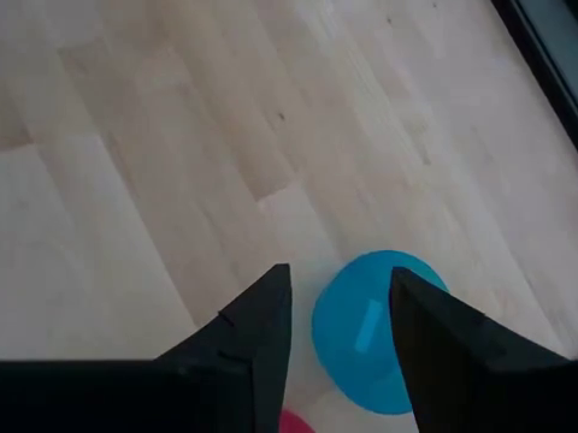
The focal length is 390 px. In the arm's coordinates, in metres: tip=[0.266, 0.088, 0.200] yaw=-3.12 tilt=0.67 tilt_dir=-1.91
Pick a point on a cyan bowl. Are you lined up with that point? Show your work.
Cyan bowl: pixel (375, 325)
Spot straight below the gripper: (239, 309)
Error right in the image ~ 0.117 m
Error up in the image ~ -0.012 m
Image right, in the arm's axes = (cos(yaw), sin(yaw)) = (cos(-3.12), sin(-3.12)) = (-1.000, -0.022)
Image up, in the arm's axes = (-sin(yaw), cos(yaw)) = (0.022, -1.000)
Move = error right * image right + error up * image up = 0.117 * (-1.000, -0.022) + (-0.012) * (0.022, -1.000) = (-0.117, 0.009) m
Goal = tip + move = (0.266, 0.088) + (-0.117, 0.009) = (0.149, 0.097) m
Length of the move = sqrt((-0.117)**2 + 0.009**2) = 0.117 m
Lined up (within 0.02 m)? 0.117 >= 0.02, so no
